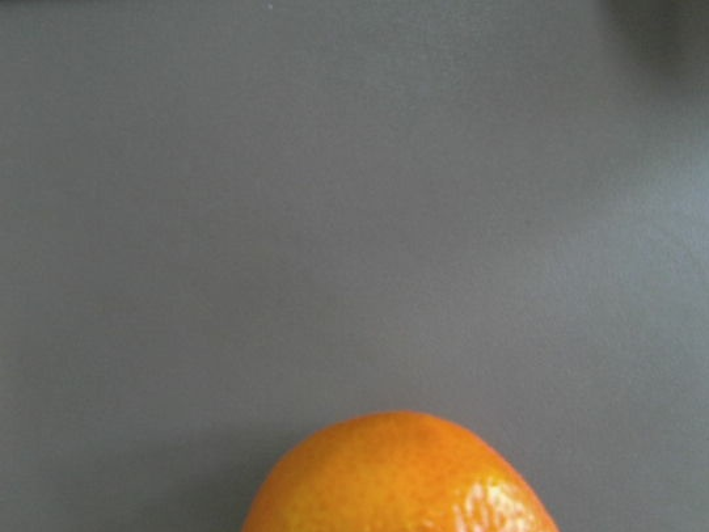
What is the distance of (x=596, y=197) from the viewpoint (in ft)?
0.584

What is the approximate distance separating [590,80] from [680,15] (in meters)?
0.035

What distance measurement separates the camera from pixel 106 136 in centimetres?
17.2

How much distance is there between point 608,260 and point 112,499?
0.507ft

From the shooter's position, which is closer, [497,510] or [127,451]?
[497,510]

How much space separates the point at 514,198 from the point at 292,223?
0.065 m

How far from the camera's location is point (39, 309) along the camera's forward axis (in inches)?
6.60

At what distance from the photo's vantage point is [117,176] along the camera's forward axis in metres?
0.171

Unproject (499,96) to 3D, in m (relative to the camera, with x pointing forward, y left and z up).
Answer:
(0.179, -0.043, 0.050)

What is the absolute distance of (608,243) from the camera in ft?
0.581

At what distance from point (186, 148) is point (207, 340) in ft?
0.181

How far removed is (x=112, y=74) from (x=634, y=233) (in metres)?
0.159

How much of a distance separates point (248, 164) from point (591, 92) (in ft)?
0.339

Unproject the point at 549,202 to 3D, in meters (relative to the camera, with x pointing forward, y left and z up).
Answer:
(0.177, -0.057, 0.018)

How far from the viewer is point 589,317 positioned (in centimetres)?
17.5

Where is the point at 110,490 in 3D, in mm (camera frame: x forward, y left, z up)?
(165, 67, -61)

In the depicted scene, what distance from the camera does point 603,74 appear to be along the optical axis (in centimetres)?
18.1

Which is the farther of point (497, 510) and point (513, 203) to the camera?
point (513, 203)

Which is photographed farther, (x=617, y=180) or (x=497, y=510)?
(x=617, y=180)

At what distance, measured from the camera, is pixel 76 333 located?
168 millimetres

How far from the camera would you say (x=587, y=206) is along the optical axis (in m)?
0.178
